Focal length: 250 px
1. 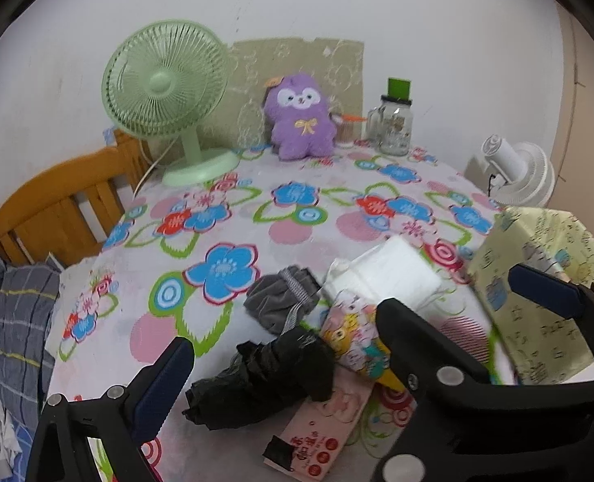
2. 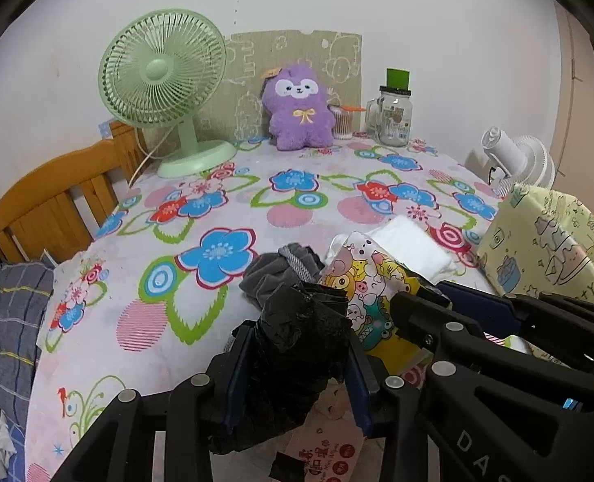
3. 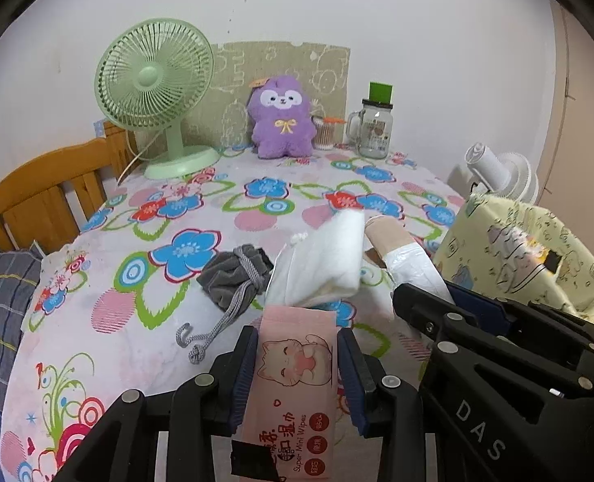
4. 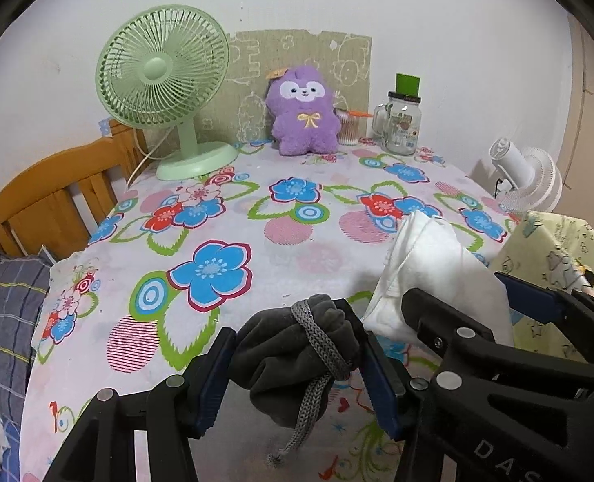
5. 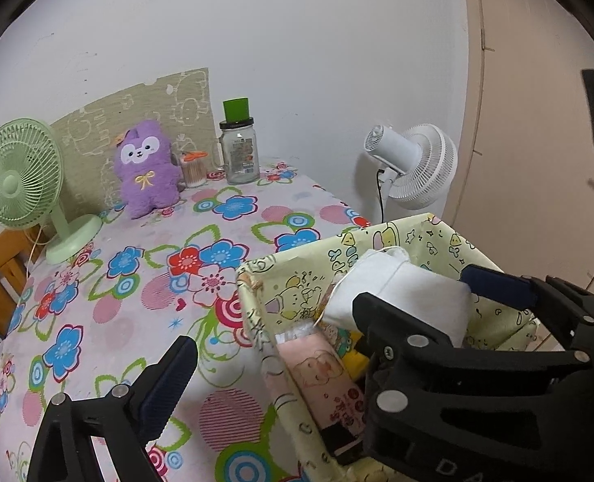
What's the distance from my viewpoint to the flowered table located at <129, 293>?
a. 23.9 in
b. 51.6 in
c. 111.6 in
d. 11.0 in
d
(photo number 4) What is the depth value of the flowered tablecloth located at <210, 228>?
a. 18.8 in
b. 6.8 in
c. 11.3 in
c
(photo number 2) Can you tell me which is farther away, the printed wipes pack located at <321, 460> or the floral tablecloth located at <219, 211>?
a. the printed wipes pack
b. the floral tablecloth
b
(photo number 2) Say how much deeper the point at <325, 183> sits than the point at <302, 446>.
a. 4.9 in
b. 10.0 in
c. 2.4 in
b
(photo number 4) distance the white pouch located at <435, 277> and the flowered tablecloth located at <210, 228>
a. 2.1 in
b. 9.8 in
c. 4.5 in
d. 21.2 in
b
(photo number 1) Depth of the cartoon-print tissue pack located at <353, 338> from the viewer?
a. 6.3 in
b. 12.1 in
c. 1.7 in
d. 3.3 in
a
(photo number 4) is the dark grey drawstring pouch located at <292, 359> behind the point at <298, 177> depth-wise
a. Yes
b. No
b
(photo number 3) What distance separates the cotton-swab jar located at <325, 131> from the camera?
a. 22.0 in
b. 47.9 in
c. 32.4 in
a
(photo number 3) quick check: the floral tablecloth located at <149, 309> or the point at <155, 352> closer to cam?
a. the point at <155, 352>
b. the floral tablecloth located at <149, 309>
a
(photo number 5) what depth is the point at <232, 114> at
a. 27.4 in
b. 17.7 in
b
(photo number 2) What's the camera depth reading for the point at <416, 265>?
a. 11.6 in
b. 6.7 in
b
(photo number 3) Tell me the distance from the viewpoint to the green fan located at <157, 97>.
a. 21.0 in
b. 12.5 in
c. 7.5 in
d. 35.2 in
b
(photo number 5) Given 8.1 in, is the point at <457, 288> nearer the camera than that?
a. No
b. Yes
b
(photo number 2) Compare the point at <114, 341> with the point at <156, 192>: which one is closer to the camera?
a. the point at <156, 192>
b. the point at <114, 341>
b
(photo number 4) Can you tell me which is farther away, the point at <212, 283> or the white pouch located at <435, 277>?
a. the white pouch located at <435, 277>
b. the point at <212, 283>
b
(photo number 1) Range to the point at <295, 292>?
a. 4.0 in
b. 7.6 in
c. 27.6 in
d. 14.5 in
b
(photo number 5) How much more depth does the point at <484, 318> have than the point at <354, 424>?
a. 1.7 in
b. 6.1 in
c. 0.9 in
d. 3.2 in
a
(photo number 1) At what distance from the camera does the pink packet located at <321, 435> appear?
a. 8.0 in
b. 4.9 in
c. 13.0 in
b
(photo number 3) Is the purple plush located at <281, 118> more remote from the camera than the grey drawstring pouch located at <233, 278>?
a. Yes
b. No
a
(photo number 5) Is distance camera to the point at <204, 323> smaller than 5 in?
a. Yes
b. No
b
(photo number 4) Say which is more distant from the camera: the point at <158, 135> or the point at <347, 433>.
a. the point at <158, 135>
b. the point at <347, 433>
a
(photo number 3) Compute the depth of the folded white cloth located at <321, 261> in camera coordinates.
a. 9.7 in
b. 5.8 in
b
